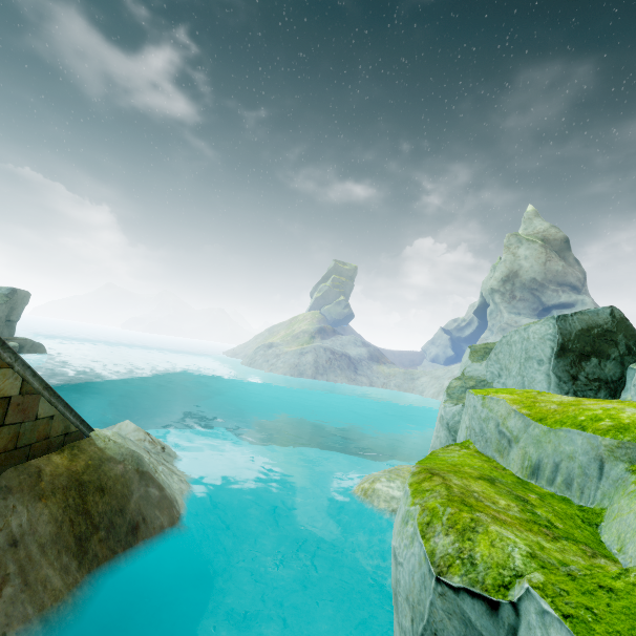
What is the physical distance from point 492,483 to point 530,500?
13.4 inches

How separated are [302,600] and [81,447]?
451cm

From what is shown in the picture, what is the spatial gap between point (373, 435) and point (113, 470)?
29.5 meters

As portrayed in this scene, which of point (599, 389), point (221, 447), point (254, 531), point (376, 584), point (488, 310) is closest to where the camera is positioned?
point (599, 389)

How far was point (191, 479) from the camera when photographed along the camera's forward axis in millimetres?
8286

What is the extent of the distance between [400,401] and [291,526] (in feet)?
118

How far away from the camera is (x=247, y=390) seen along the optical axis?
39.0 meters

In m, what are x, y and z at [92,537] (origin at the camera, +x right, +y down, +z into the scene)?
(-3.28, 3.21, 4.90)

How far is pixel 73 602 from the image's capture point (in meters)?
4.23

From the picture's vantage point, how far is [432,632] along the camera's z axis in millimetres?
2197

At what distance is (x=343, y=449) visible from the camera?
28.6 meters

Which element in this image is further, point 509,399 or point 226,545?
point 226,545

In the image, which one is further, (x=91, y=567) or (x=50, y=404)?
(x=50, y=404)

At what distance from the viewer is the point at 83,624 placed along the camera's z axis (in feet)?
13.6

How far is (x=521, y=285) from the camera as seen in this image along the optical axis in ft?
170

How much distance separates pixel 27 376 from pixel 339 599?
6.07 m

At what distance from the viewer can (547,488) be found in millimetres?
3600

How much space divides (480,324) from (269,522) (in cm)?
6742

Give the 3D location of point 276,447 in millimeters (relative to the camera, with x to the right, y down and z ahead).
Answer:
(-1601, 5030, 13015)

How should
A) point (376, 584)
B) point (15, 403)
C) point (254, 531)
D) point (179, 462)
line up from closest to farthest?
point (15, 403) < point (376, 584) < point (254, 531) < point (179, 462)

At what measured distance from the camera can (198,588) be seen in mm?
5496

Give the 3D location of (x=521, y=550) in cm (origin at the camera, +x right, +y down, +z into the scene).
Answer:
(122, 140, 204)
